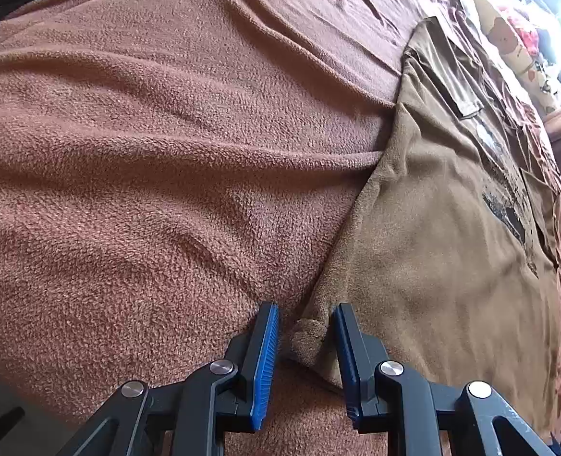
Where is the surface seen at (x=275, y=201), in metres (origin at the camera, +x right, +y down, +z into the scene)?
(-0.002, -0.013, 0.137)

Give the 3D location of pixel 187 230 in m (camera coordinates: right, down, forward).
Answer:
(-0.036, 0.001, 0.109)

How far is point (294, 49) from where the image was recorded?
180 millimetres

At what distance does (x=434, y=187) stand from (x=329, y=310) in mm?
152

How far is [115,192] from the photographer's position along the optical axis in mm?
99

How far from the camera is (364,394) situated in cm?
6.6

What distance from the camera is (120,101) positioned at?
112 mm

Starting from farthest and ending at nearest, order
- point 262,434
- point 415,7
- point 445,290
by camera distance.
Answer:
point 415,7
point 445,290
point 262,434

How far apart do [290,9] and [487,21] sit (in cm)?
163.4

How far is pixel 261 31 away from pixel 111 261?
0.175m

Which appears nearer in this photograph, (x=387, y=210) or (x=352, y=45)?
(x=387, y=210)

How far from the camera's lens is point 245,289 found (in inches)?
4.61

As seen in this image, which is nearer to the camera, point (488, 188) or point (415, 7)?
point (488, 188)

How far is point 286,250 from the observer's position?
0.133 meters

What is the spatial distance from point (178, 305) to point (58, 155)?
72 millimetres

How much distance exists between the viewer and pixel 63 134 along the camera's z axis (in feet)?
0.285

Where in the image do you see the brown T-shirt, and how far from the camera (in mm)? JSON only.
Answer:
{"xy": [440, 247], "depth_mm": 192}

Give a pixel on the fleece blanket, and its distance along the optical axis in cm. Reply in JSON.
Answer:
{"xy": [147, 151], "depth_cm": 10.4}

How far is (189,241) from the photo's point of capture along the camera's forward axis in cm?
10.9
